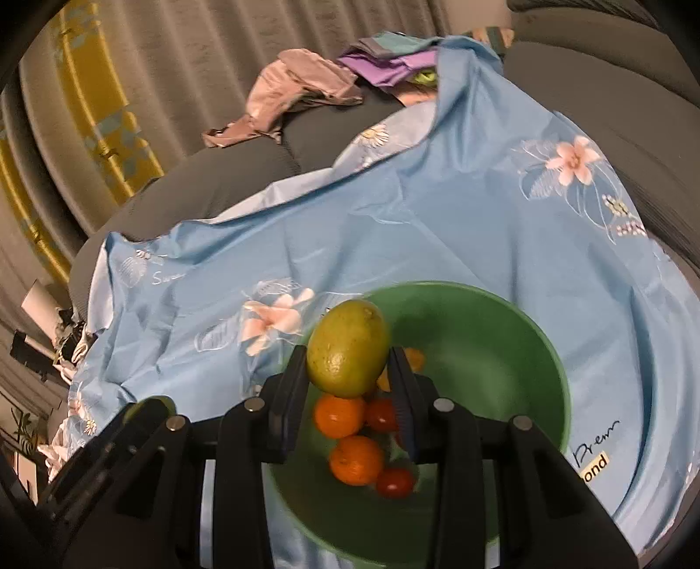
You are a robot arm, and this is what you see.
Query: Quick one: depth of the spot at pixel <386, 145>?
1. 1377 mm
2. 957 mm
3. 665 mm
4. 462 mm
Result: 4
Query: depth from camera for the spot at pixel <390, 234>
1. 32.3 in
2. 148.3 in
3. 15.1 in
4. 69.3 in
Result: 3
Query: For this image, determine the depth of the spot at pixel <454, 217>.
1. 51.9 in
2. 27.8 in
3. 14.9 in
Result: 3
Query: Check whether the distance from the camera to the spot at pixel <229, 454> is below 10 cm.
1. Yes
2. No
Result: 1
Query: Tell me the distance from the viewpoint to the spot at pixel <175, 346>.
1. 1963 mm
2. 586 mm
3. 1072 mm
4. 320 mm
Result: 4
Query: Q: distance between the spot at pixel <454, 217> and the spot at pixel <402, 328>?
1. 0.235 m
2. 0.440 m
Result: 1
